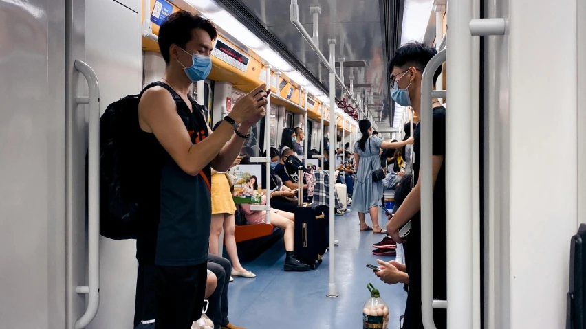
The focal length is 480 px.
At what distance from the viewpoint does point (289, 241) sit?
5750 mm

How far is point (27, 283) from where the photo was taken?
125 centimetres

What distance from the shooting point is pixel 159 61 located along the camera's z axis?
4496 mm

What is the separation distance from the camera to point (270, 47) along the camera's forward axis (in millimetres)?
6945

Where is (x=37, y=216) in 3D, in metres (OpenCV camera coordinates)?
(-0.69, 0.14, 1.30)

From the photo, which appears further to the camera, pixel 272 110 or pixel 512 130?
pixel 272 110

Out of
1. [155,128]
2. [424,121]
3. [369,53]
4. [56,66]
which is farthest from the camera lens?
[369,53]

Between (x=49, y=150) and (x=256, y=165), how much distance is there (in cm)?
485

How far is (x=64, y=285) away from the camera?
146 centimetres

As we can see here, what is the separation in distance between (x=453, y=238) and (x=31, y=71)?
3.66 feet

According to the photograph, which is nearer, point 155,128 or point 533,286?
point 533,286

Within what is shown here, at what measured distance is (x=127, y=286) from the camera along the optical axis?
210 centimetres

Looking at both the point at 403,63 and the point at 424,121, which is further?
the point at 403,63

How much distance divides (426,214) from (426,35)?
16.6ft

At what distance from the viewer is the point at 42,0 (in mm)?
1305

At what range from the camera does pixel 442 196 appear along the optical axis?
1773 mm

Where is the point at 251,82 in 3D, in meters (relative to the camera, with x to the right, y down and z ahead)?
(-0.61, -1.20, 7.07)

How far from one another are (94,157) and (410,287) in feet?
4.21

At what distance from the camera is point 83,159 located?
153 cm

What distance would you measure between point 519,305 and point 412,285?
120 cm

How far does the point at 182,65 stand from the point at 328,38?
5.97m

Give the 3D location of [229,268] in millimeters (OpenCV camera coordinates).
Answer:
(-408, 670, 3090)

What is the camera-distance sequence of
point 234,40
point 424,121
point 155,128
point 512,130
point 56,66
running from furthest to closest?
point 234,40 → point 155,128 → point 56,66 → point 424,121 → point 512,130
